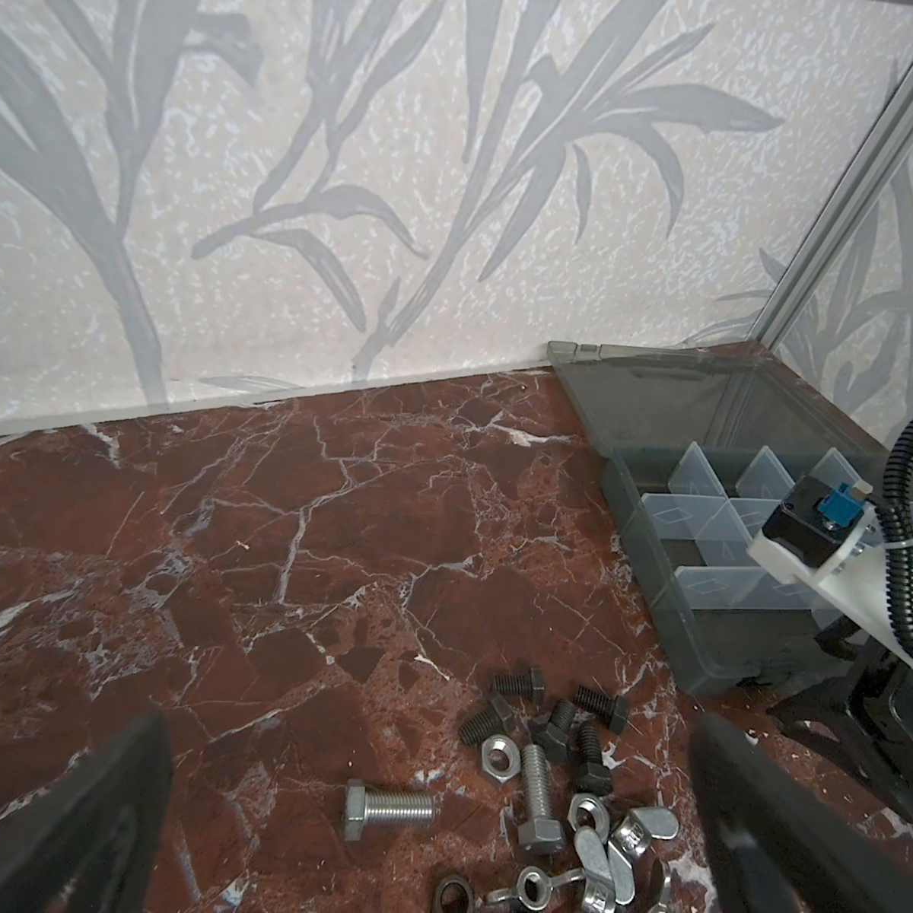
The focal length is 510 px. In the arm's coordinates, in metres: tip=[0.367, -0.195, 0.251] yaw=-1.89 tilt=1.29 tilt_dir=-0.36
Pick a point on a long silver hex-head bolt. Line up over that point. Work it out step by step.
Long silver hex-head bolt: at (387, 807)
Spot straight below the gripper: below the image
Error right in the image ≈ 0.009 m
Error up in the image ≈ 0.050 m
Image right, in the arm's axes = (cos(yaw), sin(yaw)) = (cos(-1.89), sin(-1.89)) = (-0.314, -0.949)
Image up, in the arm's axes = (-sin(yaw), cos(yaw)) = (0.949, -0.314)
Move = error right * image right + error up * image up = 0.009 * (-0.314, -0.949) + 0.050 * (0.949, -0.314) = (0.045, -0.024) m
New position = tip + move = (0.367, -0.195) + (0.045, -0.024) = (0.412, -0.219) m
Distance to move = sqrt(0.045^2 + (-0.024)^2) = 0.051 m
Lined up already (within 0.02 m)? 0.051 >= 0.02, so no
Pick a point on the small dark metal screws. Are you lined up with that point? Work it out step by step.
Small dark metal screws: at (519, 683)
Spot straight below the gripper: below the image
Error right in the image ≈ 0.095 m
Error up in the image ≈ 0.121 m
Image right, in the arm's axes = (cos(yaw), sin(yaw)) = (cos(-1.89), sin(-1.89)) = (-0.314, -0.949)
Image up, in the arm's axes = (-sin(yaw), cos(yaw)) = (0.949, -0.314)
Move = error right * image right + error up * image up = 0.095 * (-0.314, -0.949) + 0.121 * (0.949, -0.314) = (0.085, -0.128) m
New position = tip + move = (0.367, -0.195) + (0.085, -0.128) = (0.452, -0.323) m
Distance to move = sqrt(0.085^2 + (-0.128)^2) = 0.154 m
Lined up (within 0.02 m)? 0.154 >= 0.02, so no
